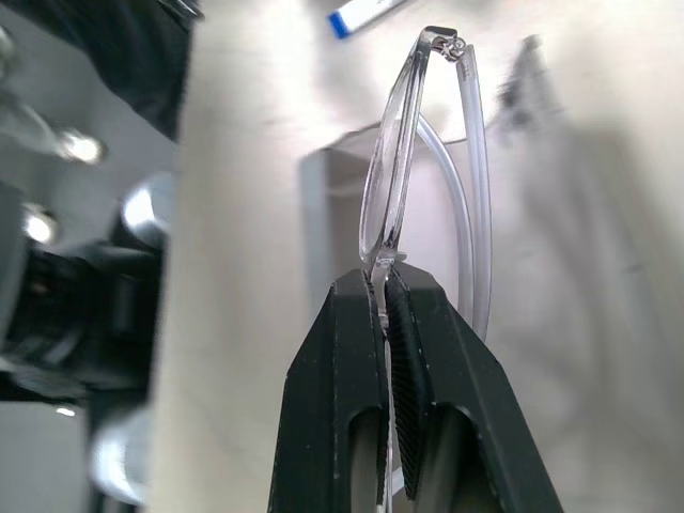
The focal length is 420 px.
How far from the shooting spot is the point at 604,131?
15.5 cm

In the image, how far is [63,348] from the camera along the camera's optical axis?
1.175 ft

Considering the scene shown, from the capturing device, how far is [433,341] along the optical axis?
2.63 inches

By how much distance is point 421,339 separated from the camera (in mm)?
67

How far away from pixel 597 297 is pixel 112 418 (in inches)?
16.59

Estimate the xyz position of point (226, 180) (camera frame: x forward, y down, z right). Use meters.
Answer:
(0.224, -0.040, -0.058)

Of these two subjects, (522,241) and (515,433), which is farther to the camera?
(522,241)

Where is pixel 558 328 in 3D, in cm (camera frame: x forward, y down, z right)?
(13.8, 2.4, 7.3)

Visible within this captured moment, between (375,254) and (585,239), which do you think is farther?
(585,239)

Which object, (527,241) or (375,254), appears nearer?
(375,254)

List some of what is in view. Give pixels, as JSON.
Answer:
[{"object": "clear-lensed glasses", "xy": [393, 160]}]

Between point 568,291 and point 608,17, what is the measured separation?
11.6 cm

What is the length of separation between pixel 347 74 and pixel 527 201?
0.374 ft

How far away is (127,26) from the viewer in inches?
32.67

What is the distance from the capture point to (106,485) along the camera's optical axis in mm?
367

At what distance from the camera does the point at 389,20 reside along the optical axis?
21.7 cm

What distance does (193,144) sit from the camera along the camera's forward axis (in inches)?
9.63

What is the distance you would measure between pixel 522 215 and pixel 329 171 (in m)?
0.09
